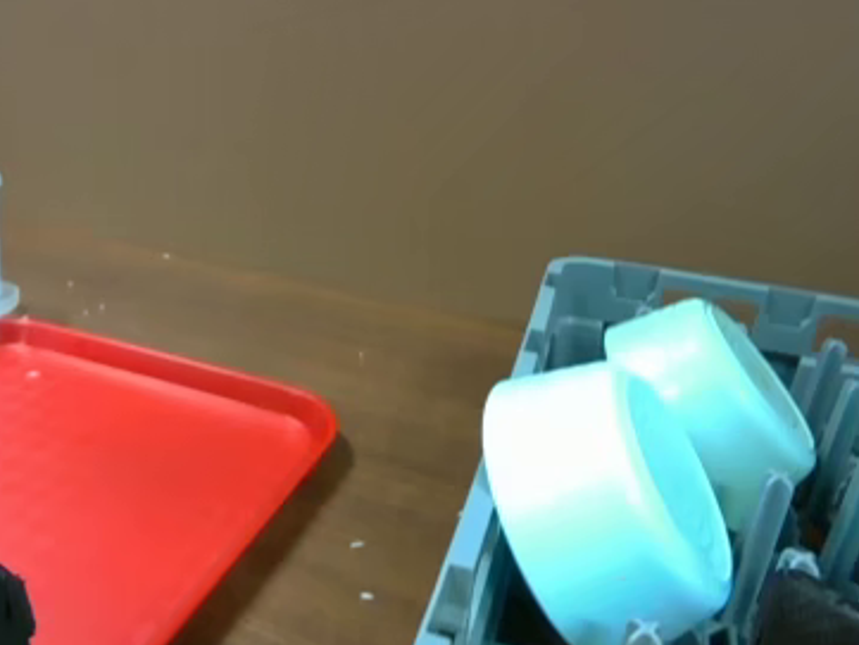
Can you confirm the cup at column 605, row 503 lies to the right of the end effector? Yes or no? yes
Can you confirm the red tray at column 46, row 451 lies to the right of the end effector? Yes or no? no
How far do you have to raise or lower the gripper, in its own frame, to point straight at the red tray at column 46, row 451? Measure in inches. down by 7.0
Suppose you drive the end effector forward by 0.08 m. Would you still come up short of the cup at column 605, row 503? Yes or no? yes
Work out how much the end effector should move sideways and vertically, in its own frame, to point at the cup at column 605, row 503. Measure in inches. right by 2.8; down by 3.5
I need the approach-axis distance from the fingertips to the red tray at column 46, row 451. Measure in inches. 11.7
